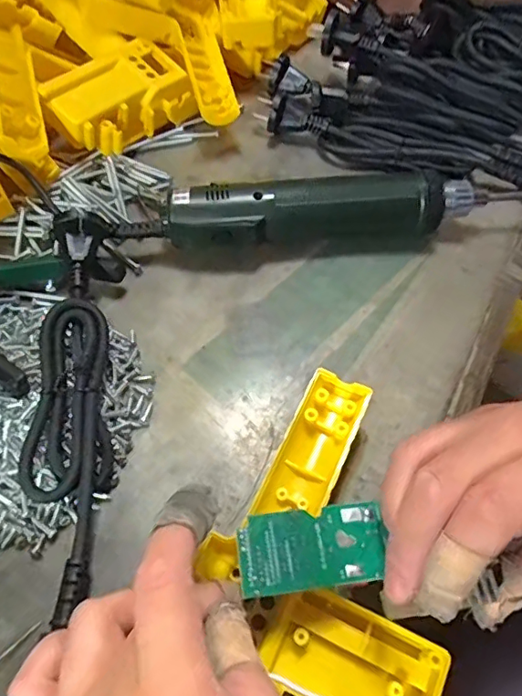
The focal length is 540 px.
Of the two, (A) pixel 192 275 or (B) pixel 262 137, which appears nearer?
(A) pixel 192 275

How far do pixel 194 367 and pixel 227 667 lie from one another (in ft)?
0.57

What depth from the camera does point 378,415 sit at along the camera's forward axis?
31.2cm

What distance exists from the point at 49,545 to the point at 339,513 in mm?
147

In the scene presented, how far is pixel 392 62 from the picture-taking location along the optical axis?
0.47 metres

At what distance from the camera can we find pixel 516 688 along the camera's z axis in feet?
0.81

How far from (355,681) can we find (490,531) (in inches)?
4.39

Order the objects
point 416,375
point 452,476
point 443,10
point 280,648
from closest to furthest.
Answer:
point 452,476
point 280,648
point 416,375
point 443,10

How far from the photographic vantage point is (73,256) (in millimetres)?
331

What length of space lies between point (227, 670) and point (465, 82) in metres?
0.48

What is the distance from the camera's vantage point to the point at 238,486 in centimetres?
28.7

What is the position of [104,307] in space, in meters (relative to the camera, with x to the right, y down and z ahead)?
(-0.104, -0.027, 0.357)

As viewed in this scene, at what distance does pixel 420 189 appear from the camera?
0.36m

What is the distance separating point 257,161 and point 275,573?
0.34 m

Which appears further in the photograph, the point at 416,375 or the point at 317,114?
the point at 317,114

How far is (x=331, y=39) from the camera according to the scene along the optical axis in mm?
482

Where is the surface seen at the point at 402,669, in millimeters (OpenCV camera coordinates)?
(63, 142, 237)

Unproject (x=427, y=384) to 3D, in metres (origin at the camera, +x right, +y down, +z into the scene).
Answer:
(0.101, 0.022, 0.324)

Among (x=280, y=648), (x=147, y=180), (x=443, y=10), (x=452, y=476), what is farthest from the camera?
(x=443, y=10)

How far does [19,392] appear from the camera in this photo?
0.957 feet

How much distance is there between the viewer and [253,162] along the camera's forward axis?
44.8 centimetres

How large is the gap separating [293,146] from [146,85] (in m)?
0.13

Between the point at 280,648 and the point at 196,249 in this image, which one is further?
the point at 196,249
